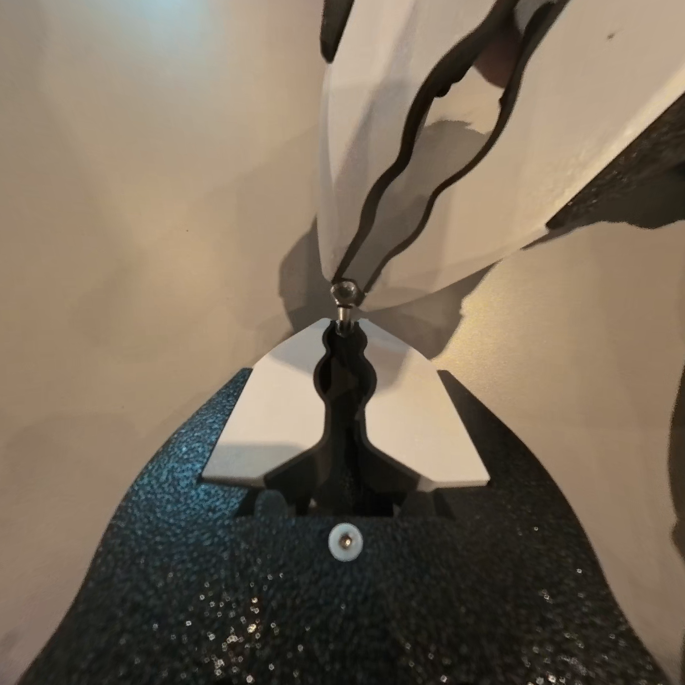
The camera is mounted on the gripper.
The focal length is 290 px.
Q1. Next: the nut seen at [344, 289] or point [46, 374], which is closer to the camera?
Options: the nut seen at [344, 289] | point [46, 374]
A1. the nut seen at [344, 289]

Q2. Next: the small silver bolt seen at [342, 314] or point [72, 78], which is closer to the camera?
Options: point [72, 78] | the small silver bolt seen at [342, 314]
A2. the small silver bolt seen at [342, 314]

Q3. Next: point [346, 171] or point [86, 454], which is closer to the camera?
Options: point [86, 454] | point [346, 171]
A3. point [346, 171]

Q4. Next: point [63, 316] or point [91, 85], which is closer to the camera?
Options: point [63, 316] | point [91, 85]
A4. point [63, 316]

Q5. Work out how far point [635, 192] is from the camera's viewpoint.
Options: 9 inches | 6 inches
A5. 6 inches

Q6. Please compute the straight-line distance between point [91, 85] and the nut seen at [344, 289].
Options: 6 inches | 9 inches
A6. 9 inches

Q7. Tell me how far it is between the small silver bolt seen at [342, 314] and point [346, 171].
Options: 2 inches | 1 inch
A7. 2 inches

